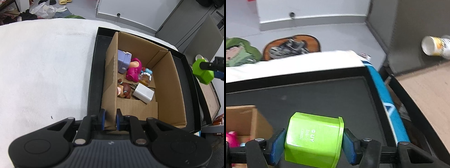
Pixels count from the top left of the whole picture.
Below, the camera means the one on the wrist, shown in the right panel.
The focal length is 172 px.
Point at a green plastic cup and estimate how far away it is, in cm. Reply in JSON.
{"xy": [313, 142], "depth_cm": 13.0}
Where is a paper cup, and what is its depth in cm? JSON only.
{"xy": [440, 47], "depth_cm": 42.7}
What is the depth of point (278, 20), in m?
1.280
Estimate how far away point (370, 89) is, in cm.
36.7
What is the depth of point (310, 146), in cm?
12.9
